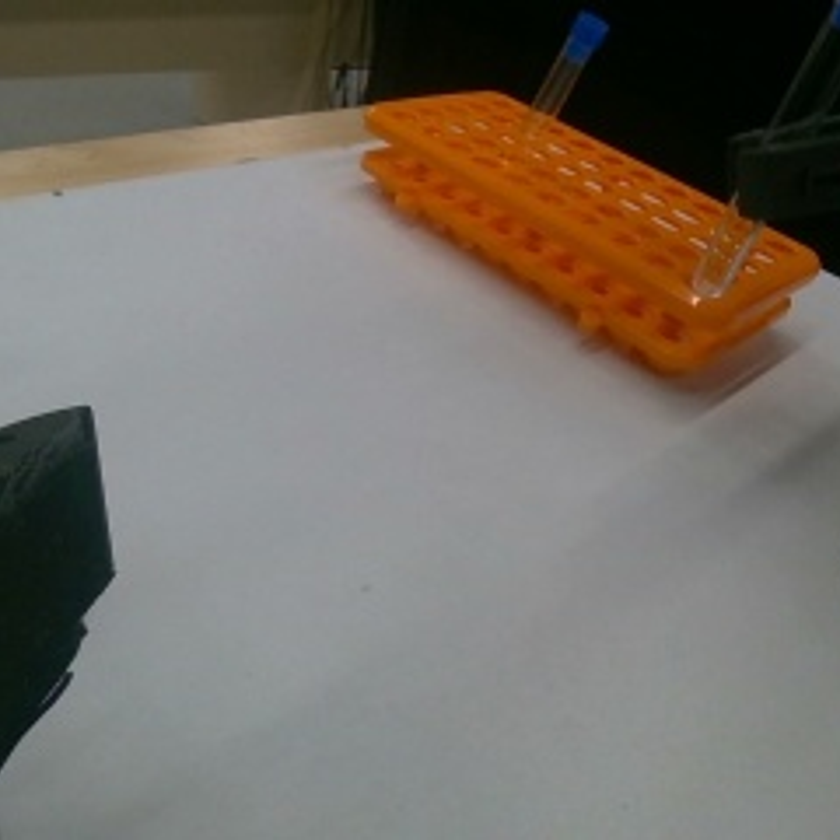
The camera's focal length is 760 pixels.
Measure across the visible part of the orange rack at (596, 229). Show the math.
True span ≈ 24.4 cm
Edges: (368, 124), (764, 325)
Apparent span = sqrt((764 - 368)^2 + (325 - 124)^2) = 444 px
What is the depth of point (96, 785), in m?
0.181
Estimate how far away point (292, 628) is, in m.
0.225
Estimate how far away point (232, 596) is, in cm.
22.9
